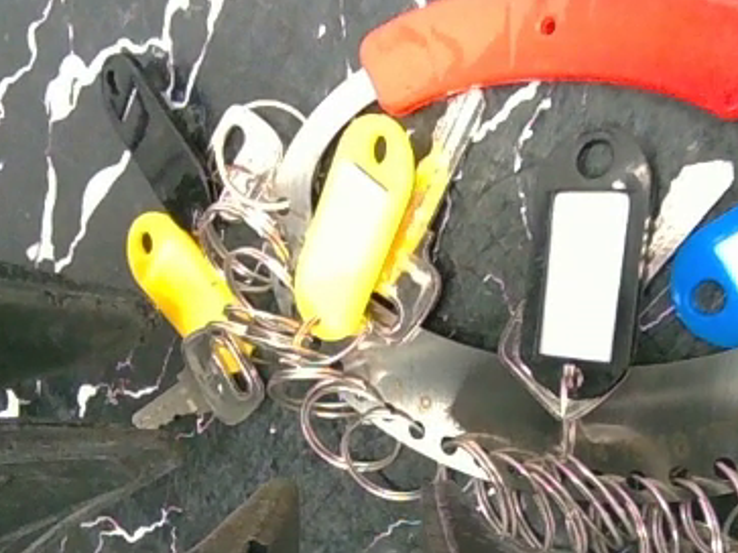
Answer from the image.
How long is it, the yellow tag @ (364, 194)?
Best guess, 4.7 centimetres.
